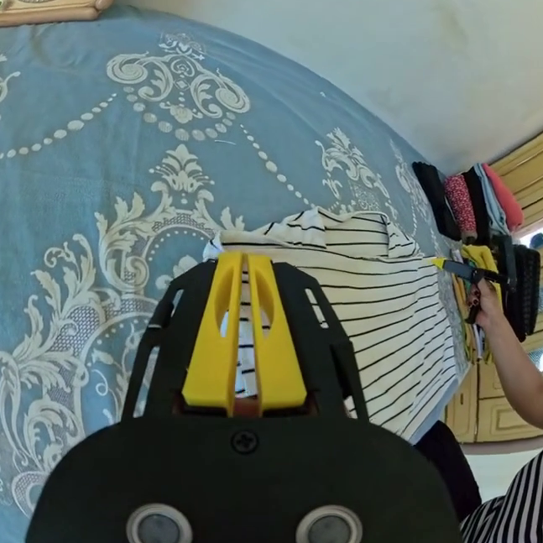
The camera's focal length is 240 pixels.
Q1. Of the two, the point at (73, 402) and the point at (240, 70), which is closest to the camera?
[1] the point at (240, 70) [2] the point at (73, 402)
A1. [2]

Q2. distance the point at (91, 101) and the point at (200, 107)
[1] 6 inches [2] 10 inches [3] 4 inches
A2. [1]

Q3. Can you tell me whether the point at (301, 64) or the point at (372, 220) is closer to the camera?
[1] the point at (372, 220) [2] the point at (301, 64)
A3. [1]

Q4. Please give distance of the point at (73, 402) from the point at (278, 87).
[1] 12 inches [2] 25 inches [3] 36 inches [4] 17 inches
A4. [2]

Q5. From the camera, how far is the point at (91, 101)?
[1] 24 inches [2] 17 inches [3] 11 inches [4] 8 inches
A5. [4]

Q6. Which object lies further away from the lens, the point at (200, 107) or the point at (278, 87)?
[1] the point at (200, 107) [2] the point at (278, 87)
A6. [2]

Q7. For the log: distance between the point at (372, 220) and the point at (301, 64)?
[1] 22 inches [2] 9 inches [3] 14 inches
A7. [1]

